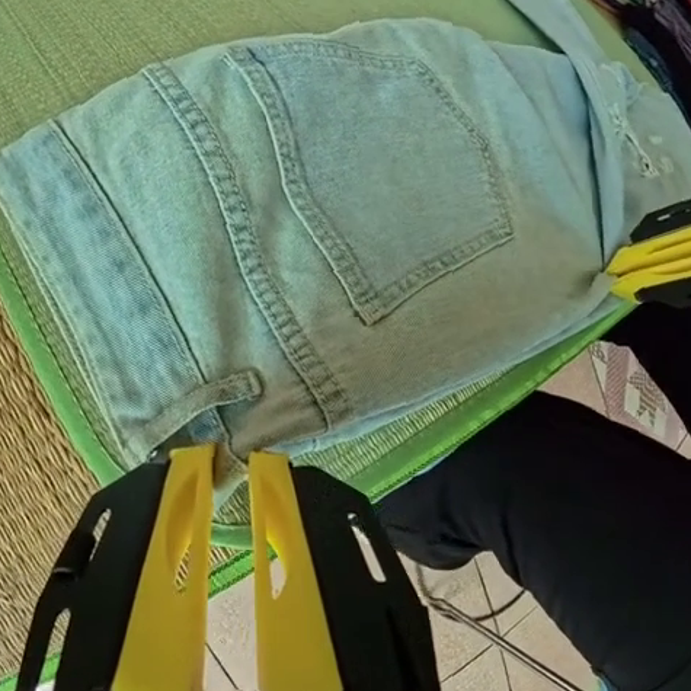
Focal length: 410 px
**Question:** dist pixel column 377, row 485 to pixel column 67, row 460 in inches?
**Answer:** Approx. 8.8 inches.

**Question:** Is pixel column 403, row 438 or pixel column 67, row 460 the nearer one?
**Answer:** Pixel column 67, row 460.

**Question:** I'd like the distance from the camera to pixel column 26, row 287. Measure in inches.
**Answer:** Approx. 9.4 inches.

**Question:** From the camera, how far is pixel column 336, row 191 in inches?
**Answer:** Approx. 12.1 inches.

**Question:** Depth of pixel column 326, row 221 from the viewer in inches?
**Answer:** Approx. 11.8 inches.

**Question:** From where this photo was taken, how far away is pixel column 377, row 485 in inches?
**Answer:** Approx. 11.6 inches.

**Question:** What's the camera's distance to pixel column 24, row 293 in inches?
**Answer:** Approx. 9.3 inches.

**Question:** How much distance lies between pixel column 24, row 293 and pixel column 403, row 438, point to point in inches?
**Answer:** Approx. 12.0 inches.

